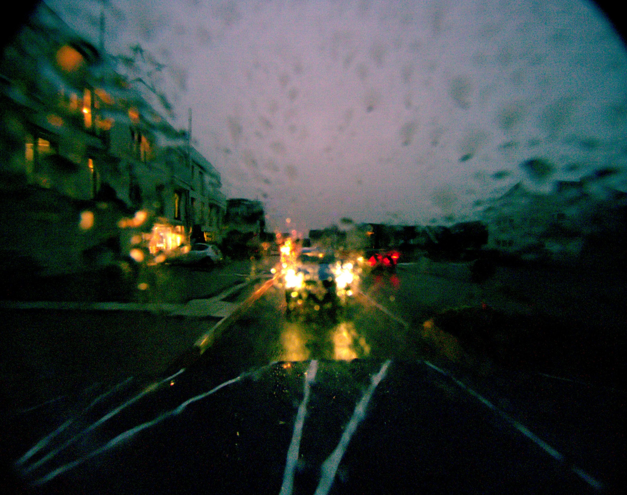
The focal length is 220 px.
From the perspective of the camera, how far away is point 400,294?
25.9 feet

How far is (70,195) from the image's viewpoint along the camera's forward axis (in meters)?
9.62

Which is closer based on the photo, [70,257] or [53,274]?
[53,274]

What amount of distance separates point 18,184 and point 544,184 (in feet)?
130

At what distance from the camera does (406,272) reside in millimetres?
14076

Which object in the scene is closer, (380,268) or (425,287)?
(425,287)

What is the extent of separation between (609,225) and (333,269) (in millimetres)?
30578

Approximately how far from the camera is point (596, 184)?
89.7 ft

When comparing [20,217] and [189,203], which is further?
[189,203]

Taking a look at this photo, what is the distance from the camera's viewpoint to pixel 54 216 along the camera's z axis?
8954 mm

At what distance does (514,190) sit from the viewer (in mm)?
27225

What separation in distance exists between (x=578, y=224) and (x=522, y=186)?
712 cm

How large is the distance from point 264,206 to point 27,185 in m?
39.3

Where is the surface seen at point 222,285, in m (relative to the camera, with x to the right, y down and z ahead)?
(-3.61, 1.40, 8.58)

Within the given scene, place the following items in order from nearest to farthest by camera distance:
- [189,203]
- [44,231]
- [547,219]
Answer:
[44,231] < [189,203] < [547,219]

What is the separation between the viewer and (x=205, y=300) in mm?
6425

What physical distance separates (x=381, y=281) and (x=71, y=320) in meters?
10.5

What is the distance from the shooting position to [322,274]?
5.97m

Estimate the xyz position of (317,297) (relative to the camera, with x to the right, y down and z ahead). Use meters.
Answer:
(0.08, 1.23, 5.67)

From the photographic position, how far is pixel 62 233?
30.4 ft

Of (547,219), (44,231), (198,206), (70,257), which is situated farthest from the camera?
(547,219)

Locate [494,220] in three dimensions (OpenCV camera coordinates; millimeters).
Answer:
(24362, -3952, 29800)

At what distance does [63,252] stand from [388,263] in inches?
603
